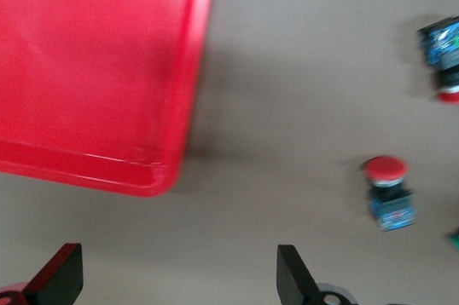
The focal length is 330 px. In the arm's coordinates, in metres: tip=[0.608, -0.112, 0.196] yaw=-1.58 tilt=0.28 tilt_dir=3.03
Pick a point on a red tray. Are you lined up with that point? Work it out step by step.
Red tray: at (66, 22)
Going straight down, the gripper lands at: (196, 114)
Offset right in the image ≈ -0.127 m
Offset up in the image ≈ 0.100 m
Image right, in the arm's axes = (cos(yaw), sin(yaw)) = (cos(-1.58), sin(-1.58)) = (-0.009, -1.000)
Image up, in the arm's axes = (-sin(yaw), cos(yaw)) = (1.000, -0.009)
Move = offset right * image right + offset up * image up = -0.127 * (-0.009, -1.000) + 0.100 * (1.000, -0.009) = (0.101, 0.126) m
Goal = tip + move = (0.608, -0.112) + (0.101, 0.126) = (0.709, 0.014) m
Distance to move = sqrt(0.101^2 + 0.126^2) = 0.161 m
Lined up (within 0.02 m)? 0.161 >= 0.02, so no
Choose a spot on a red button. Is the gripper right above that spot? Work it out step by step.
Red button: at (381, 169)
Going straight down, the gripper lands at: (196, 114)
Offset right in the image ≈ 0.204 m
Offset up in the image ≈ -0.062 m
Image right, in the arm's axes = (cos(yaw), sin(yaw)) = (cos(-1.58), sin(-1.58)) = (-0.009, -1.000)
Image up, in the arm's axes = (-sin(yaw), cos(yaw)) = (1.000, -0.009)
Move = offset right * image right + offset up * image up = 0.204 * (-0.009, -1.000) + (-0.062) * (1.000, -0.009) = (-0.064, -0.203) m
Goal = tip + move = (0.608, -0.112) + (-0.064, -0.203) = (0.544, -0.315) m
Distance to move = sqrt((-0.064)^2 + (-0.203)^2) = 0.213 m
Lined up (within 0.02 m)? 0.213 >= 0.02, so no
